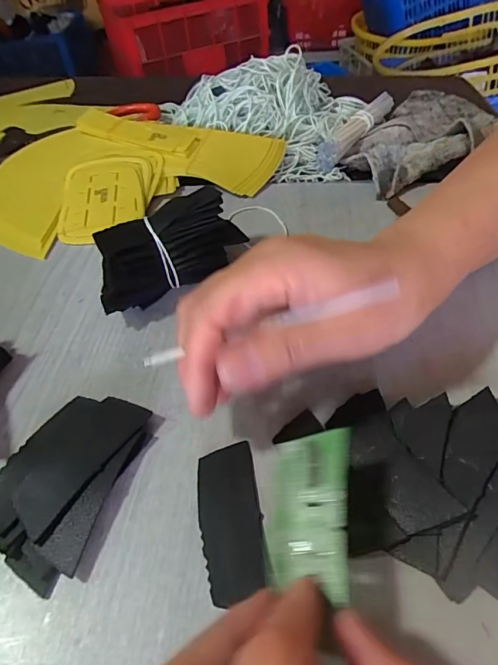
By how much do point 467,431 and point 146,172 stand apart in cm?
32.7

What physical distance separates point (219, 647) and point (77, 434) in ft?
0.428

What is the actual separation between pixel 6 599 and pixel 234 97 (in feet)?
1.419

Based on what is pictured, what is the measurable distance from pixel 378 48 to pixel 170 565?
6.751 ft

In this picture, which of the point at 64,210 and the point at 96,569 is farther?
the point at 64,210

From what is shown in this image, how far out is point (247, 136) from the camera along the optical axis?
40.5 cm

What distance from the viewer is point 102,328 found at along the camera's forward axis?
11.12 inches

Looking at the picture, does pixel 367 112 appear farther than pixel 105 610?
Yes

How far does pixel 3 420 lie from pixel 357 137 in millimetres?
380

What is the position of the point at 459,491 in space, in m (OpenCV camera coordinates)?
(0.091, 0.068, 0.184)

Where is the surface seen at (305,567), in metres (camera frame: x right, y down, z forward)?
(0.020, 0.085, 0.155)

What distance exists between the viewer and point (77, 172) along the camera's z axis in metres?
0.387

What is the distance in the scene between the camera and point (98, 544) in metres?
0.194

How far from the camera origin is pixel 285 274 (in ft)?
0.598

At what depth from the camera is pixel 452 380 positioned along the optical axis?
0.235m

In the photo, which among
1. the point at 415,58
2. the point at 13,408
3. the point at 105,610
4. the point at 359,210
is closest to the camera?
the point at 105,610

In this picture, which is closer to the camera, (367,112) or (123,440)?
(123,440)

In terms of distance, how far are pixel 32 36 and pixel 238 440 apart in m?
2.489

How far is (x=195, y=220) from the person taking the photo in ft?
0.906

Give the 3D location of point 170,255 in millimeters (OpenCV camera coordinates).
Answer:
(-51, -49, 276)

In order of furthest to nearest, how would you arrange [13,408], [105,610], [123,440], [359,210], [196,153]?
[196,153], [359,210], [13,408], [123,440], [105,610]

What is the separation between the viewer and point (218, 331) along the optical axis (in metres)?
0.180

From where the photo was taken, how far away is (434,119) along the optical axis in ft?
1.472
